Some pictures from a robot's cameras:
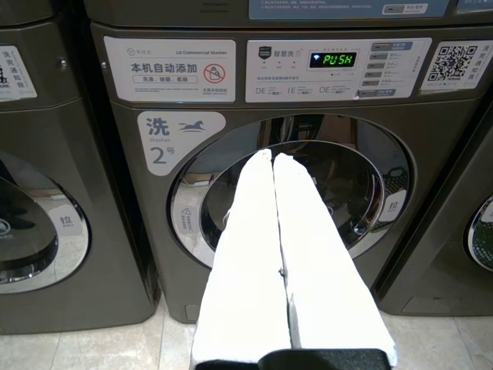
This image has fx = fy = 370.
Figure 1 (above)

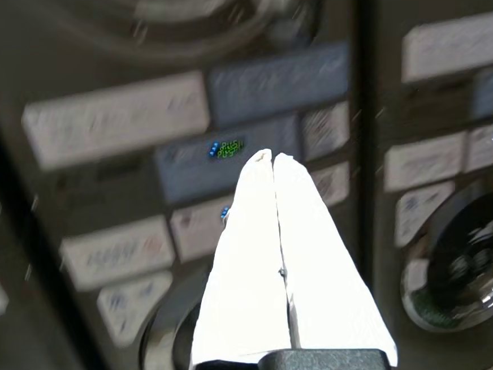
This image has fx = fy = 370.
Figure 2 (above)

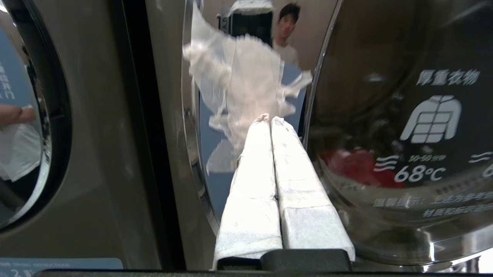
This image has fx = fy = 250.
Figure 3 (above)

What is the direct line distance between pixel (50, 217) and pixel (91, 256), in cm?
Approx. 9.2 cm.
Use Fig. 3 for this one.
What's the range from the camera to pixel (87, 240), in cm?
Approx. 38.3 cm.
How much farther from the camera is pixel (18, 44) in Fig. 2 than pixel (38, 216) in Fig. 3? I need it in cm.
16.1 cm.
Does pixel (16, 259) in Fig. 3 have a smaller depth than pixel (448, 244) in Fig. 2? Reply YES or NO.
YES.
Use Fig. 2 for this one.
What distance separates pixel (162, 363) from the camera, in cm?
Approx. 84.1 cm.
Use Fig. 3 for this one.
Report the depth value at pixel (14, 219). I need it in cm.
Approx. 36.1 cm.
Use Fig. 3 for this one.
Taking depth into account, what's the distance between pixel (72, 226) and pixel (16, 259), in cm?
Approx. 13.8 cm.
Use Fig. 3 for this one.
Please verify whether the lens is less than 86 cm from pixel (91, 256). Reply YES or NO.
YES.
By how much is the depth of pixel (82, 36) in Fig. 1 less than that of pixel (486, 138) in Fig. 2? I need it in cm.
29.9 cm.
